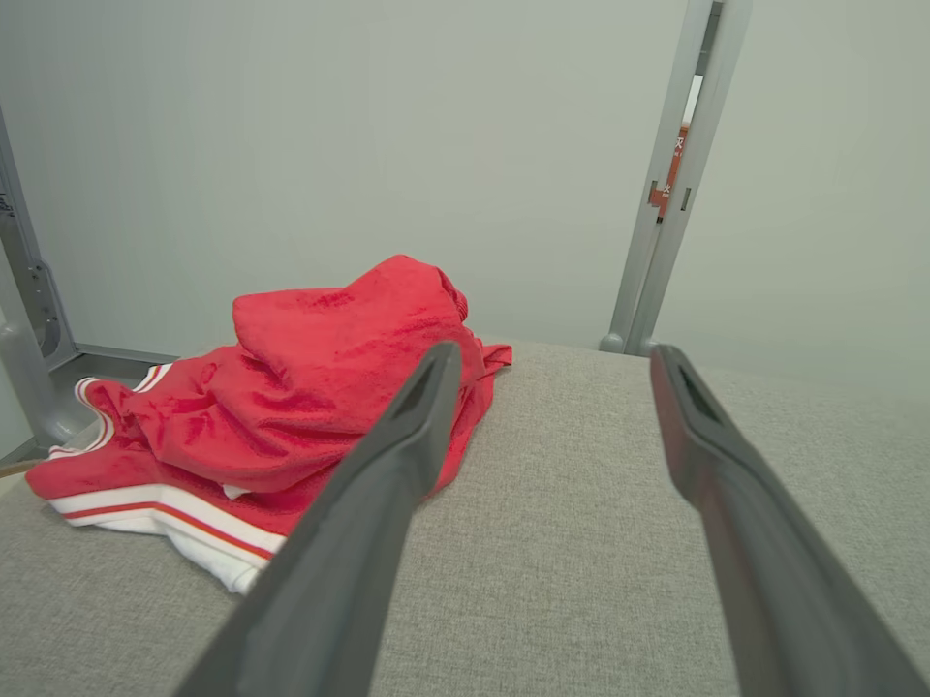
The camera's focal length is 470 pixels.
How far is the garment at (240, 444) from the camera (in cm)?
25.0
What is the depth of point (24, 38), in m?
0.597
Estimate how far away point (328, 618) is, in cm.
5.6
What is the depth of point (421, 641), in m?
0.214
